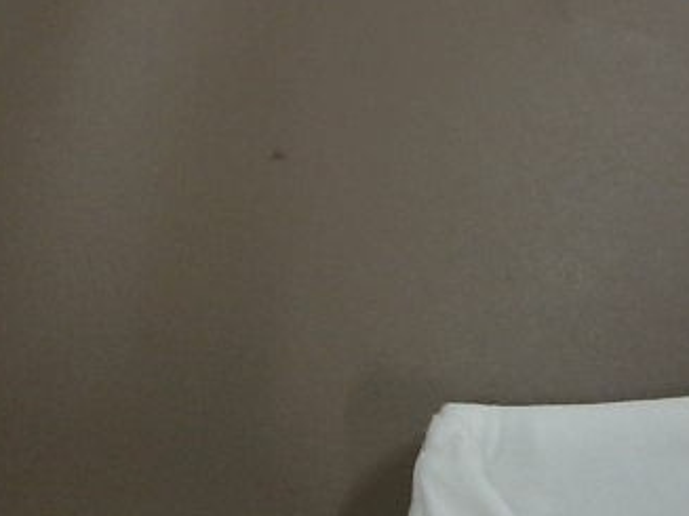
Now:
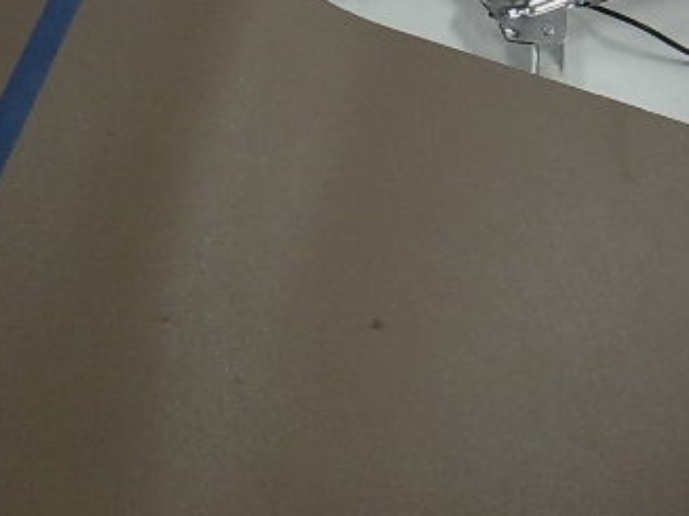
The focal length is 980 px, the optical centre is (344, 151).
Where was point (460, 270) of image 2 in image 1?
[374, 104]
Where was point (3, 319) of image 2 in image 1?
out of view
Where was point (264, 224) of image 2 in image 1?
[159, 52]
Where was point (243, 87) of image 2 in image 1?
out of view
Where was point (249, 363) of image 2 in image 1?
[134, 189]
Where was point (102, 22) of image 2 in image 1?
out of view
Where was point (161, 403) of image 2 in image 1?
[33, 226]
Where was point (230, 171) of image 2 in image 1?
out of view
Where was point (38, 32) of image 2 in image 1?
out of view
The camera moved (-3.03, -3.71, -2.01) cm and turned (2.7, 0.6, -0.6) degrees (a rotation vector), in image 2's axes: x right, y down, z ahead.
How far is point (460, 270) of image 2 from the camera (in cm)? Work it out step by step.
In image 1: (374, 104)
Lens distortion: small
With the camera's turn undone = (374, 104) rotated by (-2.7, -0.6, 0.6) degrees = (364, 150)
Disparity in y = 150 - 270 = -120 px
Pixels from centre = 150 - 151 = -1 px
Depth = (focal length * move down - pixels from centre * move ahead) / disparity = (980 * (-3.71) - (-1) * (-2.01)) / (-120) = (-3635.8 - 2.01) / (-120) = -3637.81 / (-120) = 30.3 cm
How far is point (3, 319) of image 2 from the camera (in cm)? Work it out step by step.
In image 1: out of view, so can't triangulate
Depth by eye: about 25.5 cm
